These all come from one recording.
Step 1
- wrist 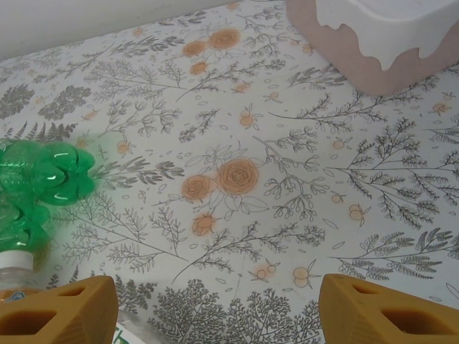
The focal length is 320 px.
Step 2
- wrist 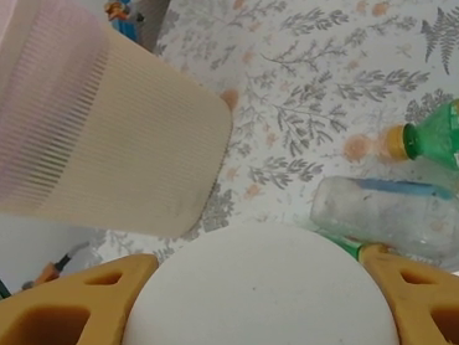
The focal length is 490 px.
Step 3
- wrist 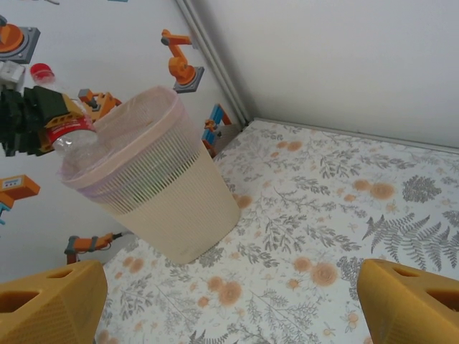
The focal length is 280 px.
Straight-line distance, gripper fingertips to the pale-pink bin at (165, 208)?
43.9 cm.
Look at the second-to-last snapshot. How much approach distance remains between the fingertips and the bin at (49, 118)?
32.6 cm.
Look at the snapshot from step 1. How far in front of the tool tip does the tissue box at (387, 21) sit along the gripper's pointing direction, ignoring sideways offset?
19.3 cm.
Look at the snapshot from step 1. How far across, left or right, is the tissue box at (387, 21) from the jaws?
Right 12.6 cm.
